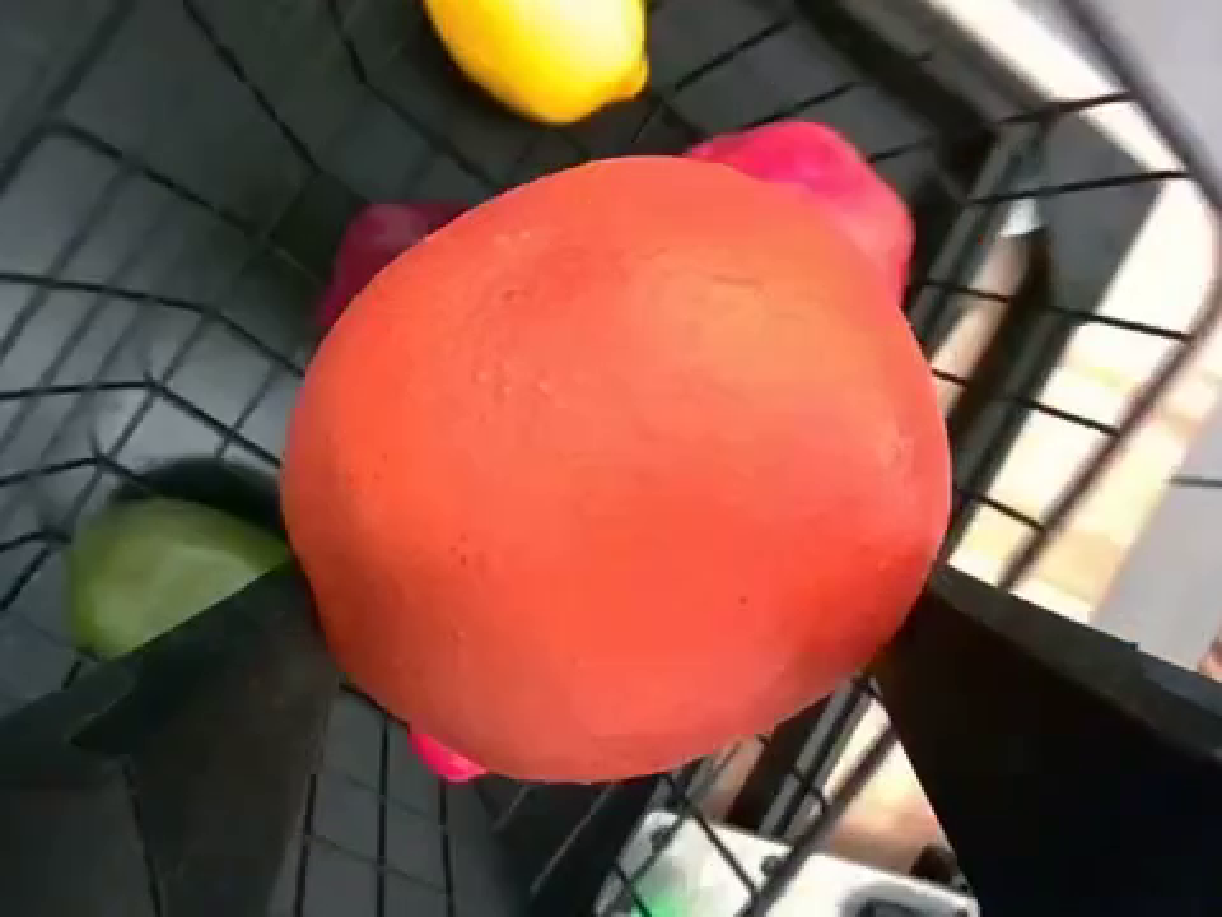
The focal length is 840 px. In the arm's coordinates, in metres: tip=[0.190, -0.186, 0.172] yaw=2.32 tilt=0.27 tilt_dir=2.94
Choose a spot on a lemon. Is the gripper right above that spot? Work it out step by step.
Lemon: at (538, 52)
Spot straight below the gripper: (628, 598)
Offset right in the image ≈ 0.018 m, ignoring height (the point only appears left of the landing spot because of the viewpoint)
Offset up in the image ≈ 0.103 m
Image right, in the arm's axes = (cos(yaw), sin(yaw)) = (cos(2.32), sin(2.32)) = (-0.681, 0.732)
Image up, in the arm's axes = (-sin(yaw), cos(yaw)) = (-0.732, -0.681)
Move = offset right * image right + offset up * image up = 0.018 * (-0.681, 0.732) + 0.103 * (-0.732, -0.681) = (-0.088, -0.057) m
New position = tip + move = (0.190, -0.186) + (-0.088, -0.057) = (0.102, -0.243) m
Distance to move = sqrt((-0.088)^2 + (-0.057)^2) = 0.105 m
Lined up (within 0.02 m)? 0.105 >= 0.02, so no
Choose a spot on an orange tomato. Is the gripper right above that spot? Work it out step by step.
Orange tomato: at (617, 469)
Spot straight below the gripper: (628, 598)
Offset right in the image ≈ -0.010 m
Offset up in the image ≈ 0.023 m
Image right, in the arm's axes = (cos(yaw), sin(yaw)) = (cos(2.32), sin(2.32)) = (-0.681, 0.732)
Image up, in the arm's axes = (-sin(yaw), cos(yaw)) = (-0.732, -0.681)
Move = offset right * image right + offset up * image up = -0.010 * (-0.681, 0.732) + 0.023 * (-0.732, -0.681) = (-0.010, -0.023) m
New position = tip + move = (0.190, -0.186) + (-0.010, -0.023) = (0.180, -0.209) m
Distance to move = sqrt((-0.010)^2 + (-0.023)^2) = 0.025 m
Lined up (within 0.02 m)? 0.025 >= 0.02, so no
